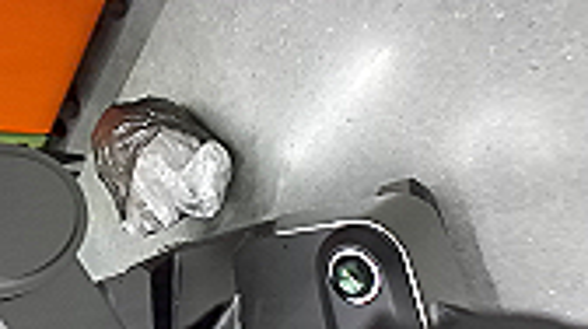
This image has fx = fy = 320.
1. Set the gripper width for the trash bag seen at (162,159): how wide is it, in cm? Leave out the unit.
26.0
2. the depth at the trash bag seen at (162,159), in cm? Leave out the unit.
64.7
